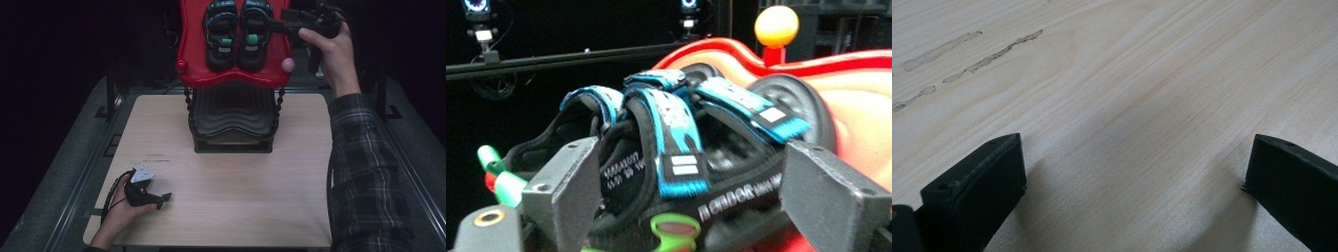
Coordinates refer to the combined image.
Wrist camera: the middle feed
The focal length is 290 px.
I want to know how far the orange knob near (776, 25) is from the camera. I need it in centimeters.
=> 23.6
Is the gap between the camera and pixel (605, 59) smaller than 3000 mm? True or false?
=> true
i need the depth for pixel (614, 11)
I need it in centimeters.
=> 118.2
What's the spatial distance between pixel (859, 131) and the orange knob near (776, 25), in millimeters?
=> 104
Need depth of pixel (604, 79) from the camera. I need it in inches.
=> 48.4
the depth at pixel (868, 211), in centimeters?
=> 6.6
